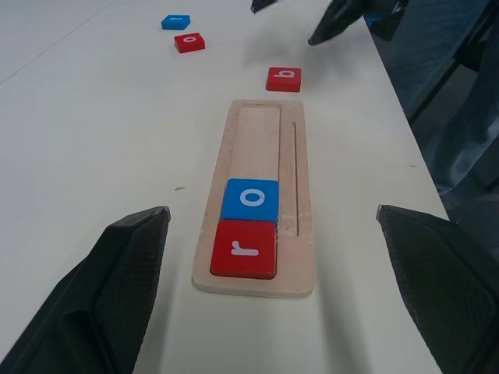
Question: Can you estimate how wide the wooden tray located at (263, 142) actually is? Tell me briefly.
Answer: Best guess: 6 cm.

Question: How much distance separates the camera from the wooden tray located at (263, 142)? Tell me briefly.
Answer: Approximately 21 cm.

